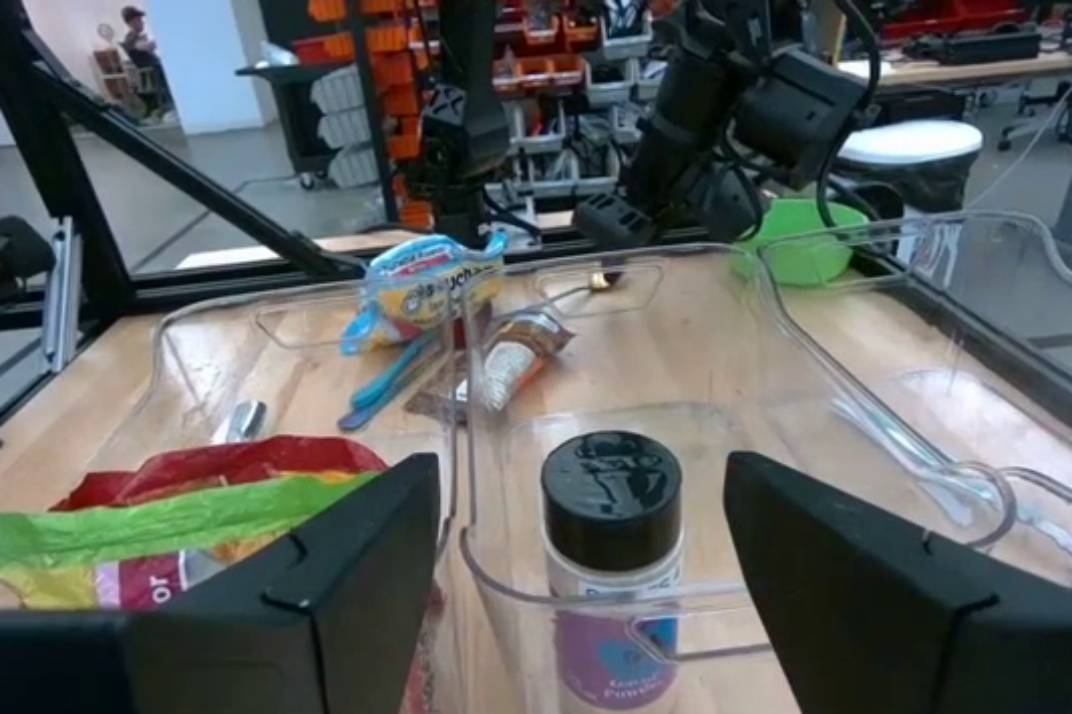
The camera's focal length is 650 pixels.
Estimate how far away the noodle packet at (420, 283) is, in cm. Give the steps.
Real span ≈ 14.0 cm
Edge pixels: (356, 315), (506, 242)
Apparent span = √((506 - 356)² + (315 - 242)²) = 167 px
Depth = focal length × real span / apparent span = 650 × 14.0 / 167 = 54.5 cm
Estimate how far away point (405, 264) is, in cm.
49.5
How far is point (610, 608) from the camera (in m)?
0.196
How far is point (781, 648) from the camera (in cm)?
8.8
